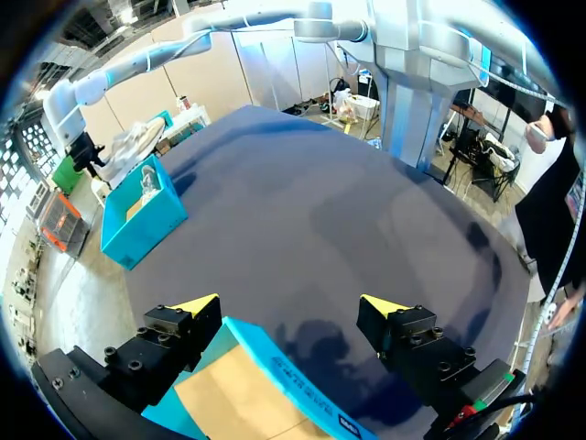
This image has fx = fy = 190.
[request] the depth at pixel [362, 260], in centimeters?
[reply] approx. 39.8 centimeters
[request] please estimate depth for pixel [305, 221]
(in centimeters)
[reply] approx. 48.1 centimeters
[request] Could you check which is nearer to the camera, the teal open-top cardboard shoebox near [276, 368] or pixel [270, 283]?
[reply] the teal open-top cardboard shoebox near [276, 368]
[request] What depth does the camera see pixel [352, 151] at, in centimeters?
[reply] approx. 61.1 centimeters
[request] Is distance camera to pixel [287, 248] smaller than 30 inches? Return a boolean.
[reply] true
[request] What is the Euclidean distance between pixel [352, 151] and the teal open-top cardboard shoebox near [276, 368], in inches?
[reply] approx. 25.3 inches
